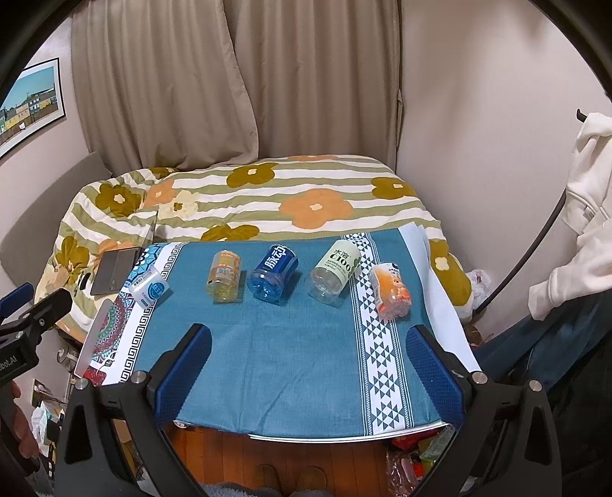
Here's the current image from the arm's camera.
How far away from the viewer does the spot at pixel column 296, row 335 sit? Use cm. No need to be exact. 36 centimetres
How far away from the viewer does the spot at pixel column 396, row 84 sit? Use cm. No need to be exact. 105 centimetres
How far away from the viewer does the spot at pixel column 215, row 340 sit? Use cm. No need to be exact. 36 centimetres
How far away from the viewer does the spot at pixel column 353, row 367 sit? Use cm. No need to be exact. 32 centimetres
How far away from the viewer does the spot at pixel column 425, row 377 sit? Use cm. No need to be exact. 9 centimetres
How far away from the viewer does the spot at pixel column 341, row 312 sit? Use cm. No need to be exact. 39 centimetres
